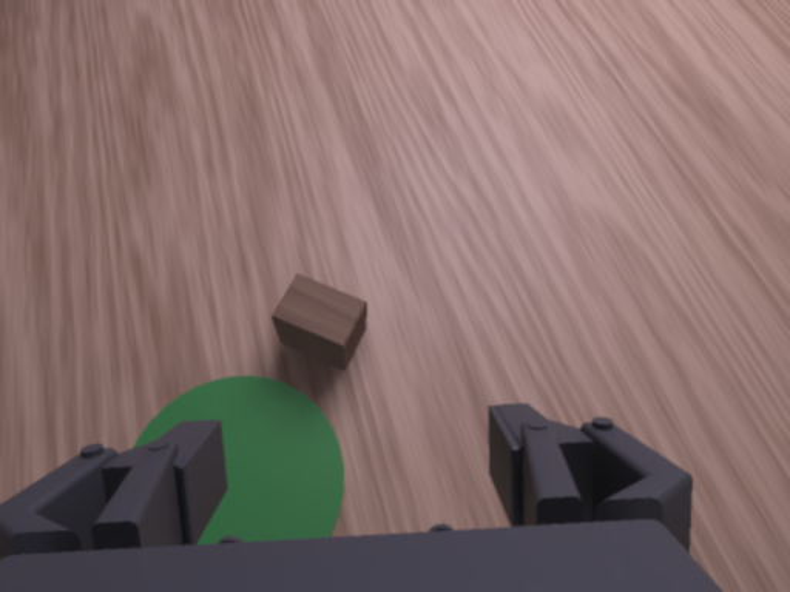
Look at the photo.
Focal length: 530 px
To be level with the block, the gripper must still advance 10.3 cm.
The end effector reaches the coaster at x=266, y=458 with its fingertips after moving 4.7 cm left, 4.8 cm down and 9.4 cm forward.
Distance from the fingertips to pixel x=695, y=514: 19.2 cm.
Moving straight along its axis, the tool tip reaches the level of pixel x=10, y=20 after 26.4 cm.
